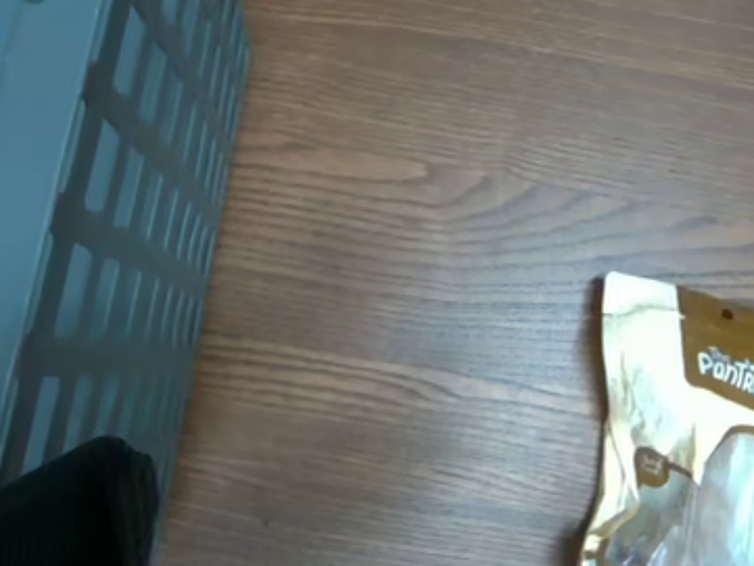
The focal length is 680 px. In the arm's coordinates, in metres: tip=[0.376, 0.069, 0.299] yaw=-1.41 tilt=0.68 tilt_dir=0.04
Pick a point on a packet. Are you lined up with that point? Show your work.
Packet: pixel (715, 364)
Going straight down, the gripper lands at: (414, 408)
Gap right in the picture ≈ 0.164 m
Gap up in the picture ≈ 0.027 m
Picture right, in the arm's axes = (cos(yaw), sin(yaw)) = (cos(-1.41), sin(-1.41)) = (0.160, -0.987)
Picture up, in the arm's axes = (-sin(yaw), cos(yaw)) = (0.987, 0.160)
Move = gap right × picture right + gap up × picture up = 0.164 × (0.160, -0.987) + 0.027 × (0.987, 0.160) = (0.053, -0.158) m
Goal = tip + move = (0.376, 0.069) + (0.053, -0.158) = (0.429, -0.089) m
Length of the move = √(0.053² + (-0.158)²) = 0.167 m
Lined up (within 0.02 m)? 0.167 ≥ 0.02, so no
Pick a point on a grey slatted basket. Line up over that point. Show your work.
Grey slatted basket: pixel (24, 76)
Going straight down, the gripper lands at: (414, 408)
Gap right in the picture ≈ -0.099 m
Gap up in the picture ≈ 0.082 m
Picture right, in the arm's axes = (cos(yaw), sin(yaw)) = (cos(-1.41), sin(-1.41)) = (0.160, -0.987)
Picture up, in the arm's axes = (-sin(yaw), cos(yaw)) = (0.987, 0.160)
Move = gap right × picture right + gap up × picture up = -0.099 × (0.160, -0.987) + 0.082 × (0.987, 0.160) = (0.065, 0.111) m
Goal = tip + move = (0.376, 0.069) + (0.065, 0.111) = (0.441, 0.180) m
Length of the move = √(0.065² + 0.111²) = 0.129 m
Lined up before the move (within 0.02 m)? 0.129 ≥ 0.02, so no
